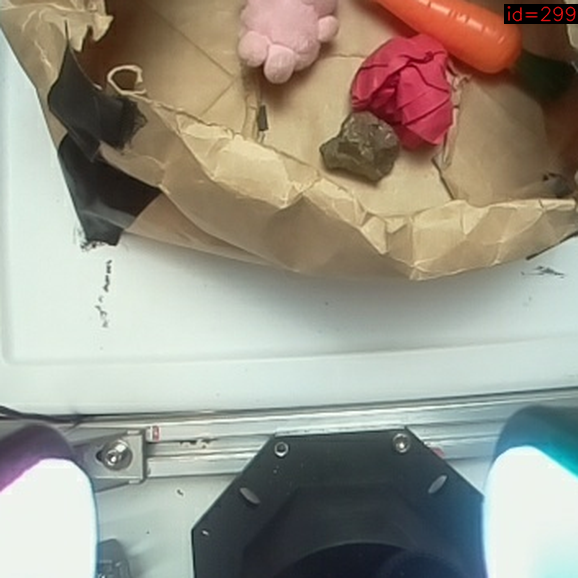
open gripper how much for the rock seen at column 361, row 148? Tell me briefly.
The rock seen at column 361, row 148: about 34 millimeters.

